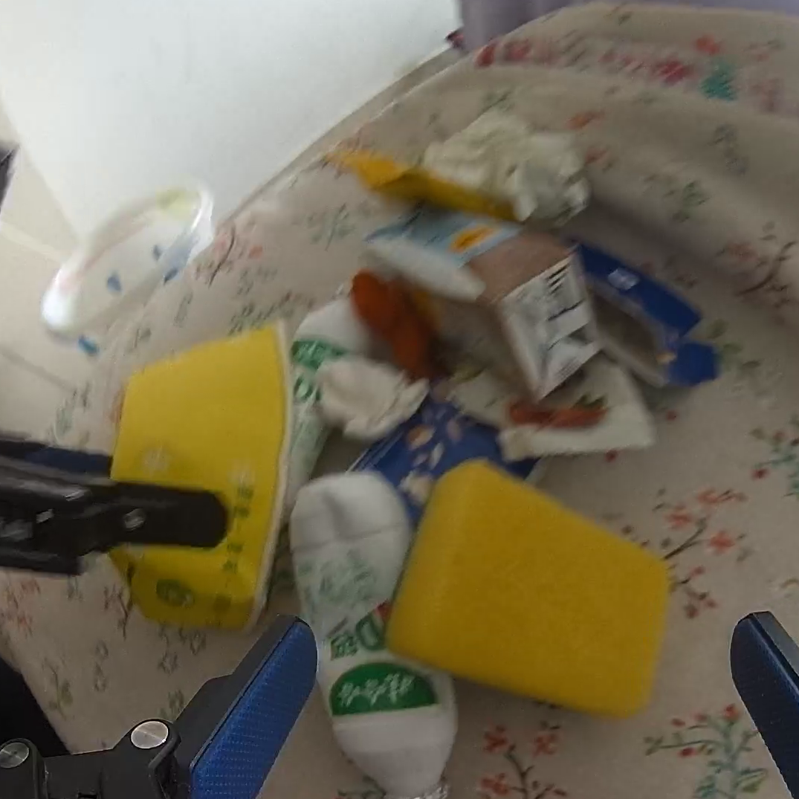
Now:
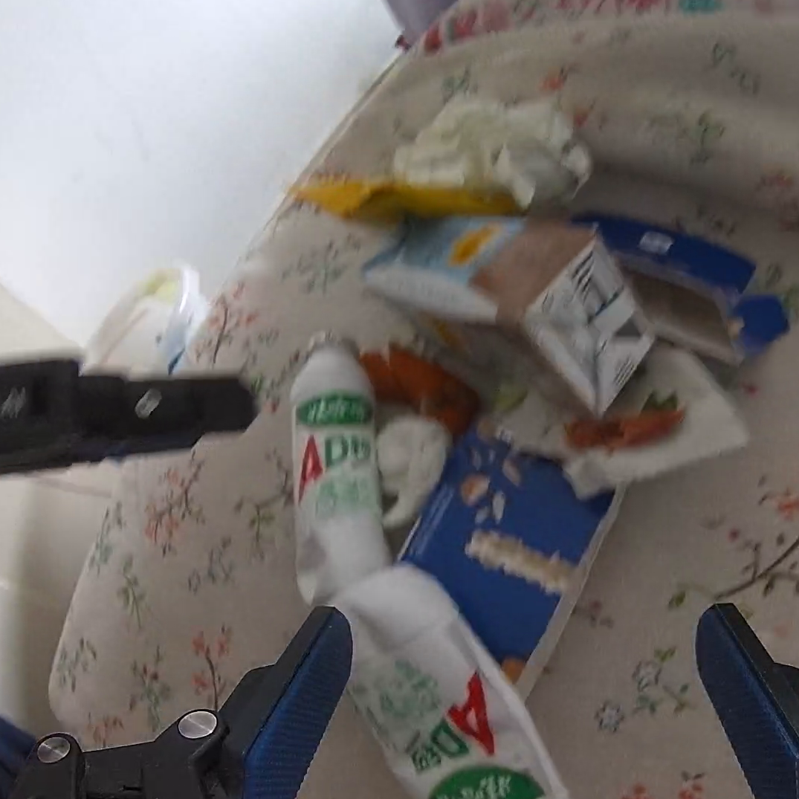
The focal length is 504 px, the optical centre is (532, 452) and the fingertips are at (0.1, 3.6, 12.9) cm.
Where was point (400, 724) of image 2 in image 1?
[332, 608]
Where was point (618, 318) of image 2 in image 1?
[573, 323]
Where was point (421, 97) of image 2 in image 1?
[461, 102]
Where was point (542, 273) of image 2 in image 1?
[524, 272]
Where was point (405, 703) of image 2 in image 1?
[343, 590]
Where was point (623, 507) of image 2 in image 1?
[540, 483]
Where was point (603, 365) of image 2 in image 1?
[552, 358]
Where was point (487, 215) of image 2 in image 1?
[490, 217]
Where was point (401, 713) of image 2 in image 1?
[336, 599]
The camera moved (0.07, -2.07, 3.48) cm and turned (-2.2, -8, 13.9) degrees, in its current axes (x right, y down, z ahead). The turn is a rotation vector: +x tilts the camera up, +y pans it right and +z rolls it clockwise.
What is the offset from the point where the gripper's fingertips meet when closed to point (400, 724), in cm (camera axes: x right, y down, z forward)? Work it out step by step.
In image 1: (332, 608)
Lens distortion: too large to triangulate
Depth by eye ≈ 13.5 cm
Right of the camera ≈ -4.0 cm
Down from the camera ≈ 8.3 cm
From the fingertips = (right, down, depth) - fingertips = (-4.0, 8.3, 13.5) - (0.1, 3.6, 12.9) = (-4.1, 4.7, 0.6) cm
If I closed now, would that point be between the fingertips? no
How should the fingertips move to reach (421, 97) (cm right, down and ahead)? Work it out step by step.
In image 1: (461, 102)
Lens distortion: too large to triangulate
Depth by eye ≈ 22.2 cm
Right of the camera ≈ -6.1 cm
Down from the camera ≈ -19.5 cm
From the fingertips = (right, down, depth) - fingertips = (-6.1, -19.5, 22.2) - (0.1, 3.6, 12.9) = (-6.2, -23.1, 9.3) cm
If I closed now, would that point be between the fingertips? no
